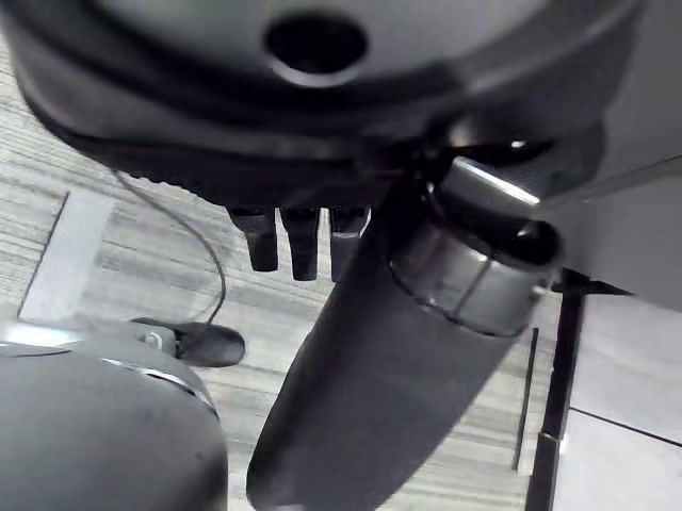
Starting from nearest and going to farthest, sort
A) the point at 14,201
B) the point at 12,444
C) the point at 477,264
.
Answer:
the point at 477,264 → the point at 12,444 → the point at 14,201

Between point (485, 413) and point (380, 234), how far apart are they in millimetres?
857

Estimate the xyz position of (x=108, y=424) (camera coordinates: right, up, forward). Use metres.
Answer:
(-0.104, -0.065, 0.135)

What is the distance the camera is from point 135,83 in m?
0.048

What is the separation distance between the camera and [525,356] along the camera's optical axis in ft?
2.669

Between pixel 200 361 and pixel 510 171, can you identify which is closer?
pixel 510 171

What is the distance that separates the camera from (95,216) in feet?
1.716

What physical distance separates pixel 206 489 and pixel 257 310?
474 millimetres

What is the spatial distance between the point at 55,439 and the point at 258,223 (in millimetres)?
108

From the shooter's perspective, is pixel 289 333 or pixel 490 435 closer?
pixel 289 333

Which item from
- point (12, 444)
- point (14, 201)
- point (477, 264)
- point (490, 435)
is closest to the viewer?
point (477, 264)

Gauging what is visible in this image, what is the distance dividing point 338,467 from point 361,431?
0.49 inches

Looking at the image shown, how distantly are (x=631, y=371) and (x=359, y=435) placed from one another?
0.852 metres

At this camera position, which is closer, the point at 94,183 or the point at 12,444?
the point at 12,444

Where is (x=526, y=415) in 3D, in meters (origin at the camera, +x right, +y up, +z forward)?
(0.431, -0.373, 0.818)

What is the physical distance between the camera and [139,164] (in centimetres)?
6.4

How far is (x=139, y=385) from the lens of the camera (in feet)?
0.552

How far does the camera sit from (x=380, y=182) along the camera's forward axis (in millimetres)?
66

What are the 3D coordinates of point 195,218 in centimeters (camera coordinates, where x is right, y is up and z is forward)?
(-28.3, 8.7, 56.7)

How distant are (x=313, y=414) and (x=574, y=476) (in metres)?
0.937

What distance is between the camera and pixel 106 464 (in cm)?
11.8

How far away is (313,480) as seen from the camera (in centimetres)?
7.1

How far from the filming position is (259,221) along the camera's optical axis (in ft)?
0.411
